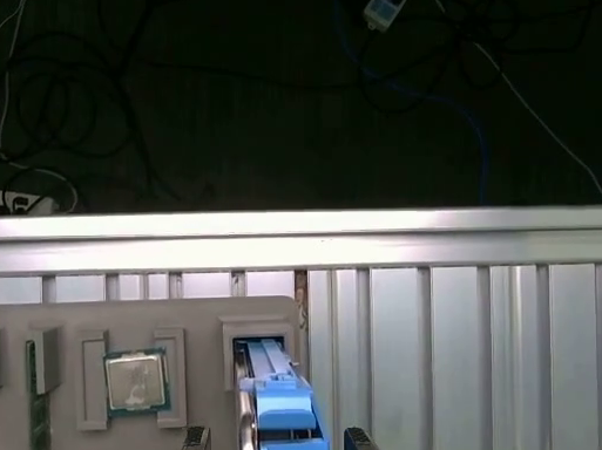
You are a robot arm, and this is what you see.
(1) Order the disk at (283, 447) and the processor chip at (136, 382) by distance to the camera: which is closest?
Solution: The disk.
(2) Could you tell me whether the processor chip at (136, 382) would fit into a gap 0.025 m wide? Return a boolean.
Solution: False
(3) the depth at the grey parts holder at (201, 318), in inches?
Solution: 11.3 in.
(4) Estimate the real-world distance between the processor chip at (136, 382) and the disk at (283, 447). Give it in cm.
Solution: 15.6 cm.
